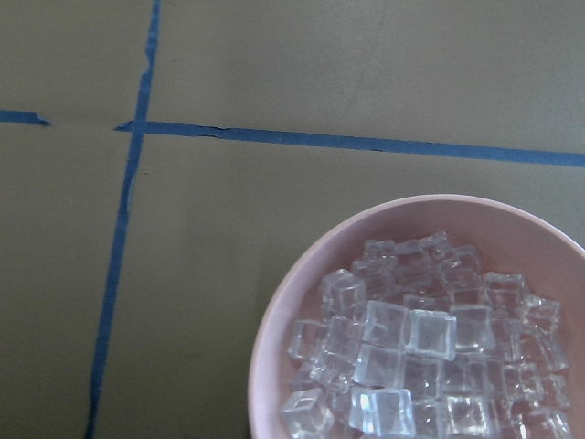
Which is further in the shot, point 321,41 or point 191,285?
point 321,41

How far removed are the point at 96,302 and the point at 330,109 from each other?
0.774 feet

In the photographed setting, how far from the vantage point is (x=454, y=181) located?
32.5 centimetres

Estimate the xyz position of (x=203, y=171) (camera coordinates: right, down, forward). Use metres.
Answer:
(-0.071, -0.037, 0.334)

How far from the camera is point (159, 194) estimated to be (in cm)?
33.3

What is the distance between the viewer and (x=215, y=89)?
0.34m

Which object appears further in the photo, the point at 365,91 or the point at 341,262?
the point at 365,91

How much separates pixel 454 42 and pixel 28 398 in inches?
16.96

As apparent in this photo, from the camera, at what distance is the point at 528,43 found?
33.8 centimetres

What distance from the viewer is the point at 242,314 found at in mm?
318

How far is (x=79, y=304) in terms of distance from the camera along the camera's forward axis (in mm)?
324

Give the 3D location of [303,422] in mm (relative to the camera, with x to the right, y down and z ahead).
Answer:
(5, 120, 247)

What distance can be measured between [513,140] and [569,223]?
75 mm

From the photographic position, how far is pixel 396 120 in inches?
13.13

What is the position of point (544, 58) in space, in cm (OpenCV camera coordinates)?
(20.0, -12.7, 33.6)

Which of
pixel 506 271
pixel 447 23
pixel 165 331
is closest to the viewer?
pixel 506 271

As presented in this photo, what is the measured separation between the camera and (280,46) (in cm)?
34.6

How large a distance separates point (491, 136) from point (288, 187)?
0.534 ft

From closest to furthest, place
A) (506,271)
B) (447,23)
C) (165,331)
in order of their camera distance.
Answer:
1. (506,271)
2. (165,331)
3. (447,23)

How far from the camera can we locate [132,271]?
32.6cm

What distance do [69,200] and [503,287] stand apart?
0.32m

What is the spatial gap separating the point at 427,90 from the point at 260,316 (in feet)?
0.72

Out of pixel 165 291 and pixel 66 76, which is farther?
pixel 66 76
